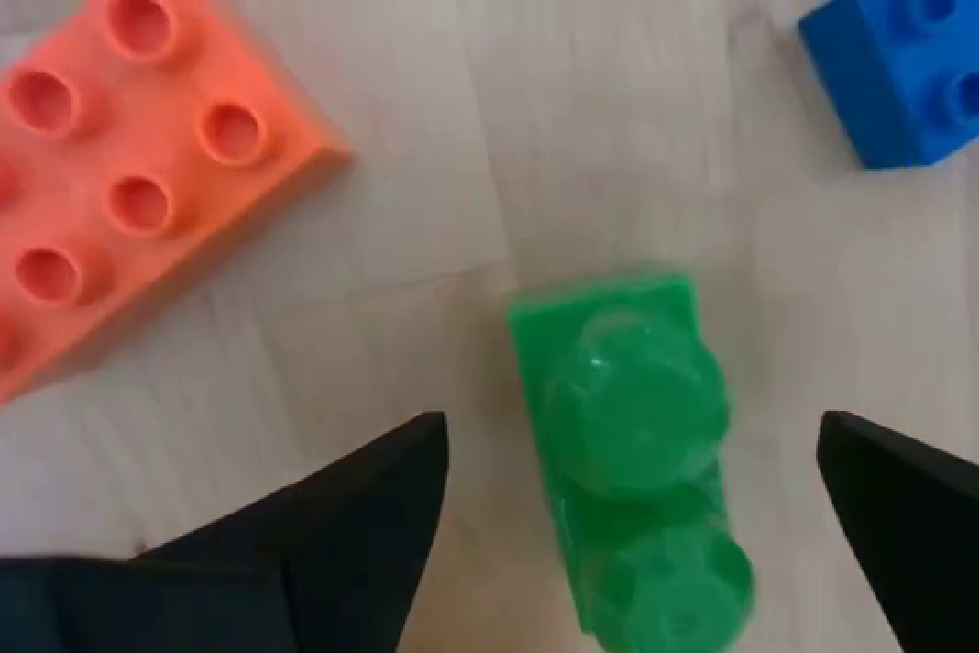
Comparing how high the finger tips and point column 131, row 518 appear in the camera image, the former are higher.
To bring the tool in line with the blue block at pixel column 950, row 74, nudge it right.
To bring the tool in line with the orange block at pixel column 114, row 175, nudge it left.
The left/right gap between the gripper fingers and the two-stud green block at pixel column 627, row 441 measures 0.003 m to the left.
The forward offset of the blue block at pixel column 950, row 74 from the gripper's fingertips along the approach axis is 0.009 m.
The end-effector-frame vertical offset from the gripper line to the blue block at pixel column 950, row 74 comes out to 0.061 m up.
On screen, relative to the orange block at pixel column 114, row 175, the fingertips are lower.
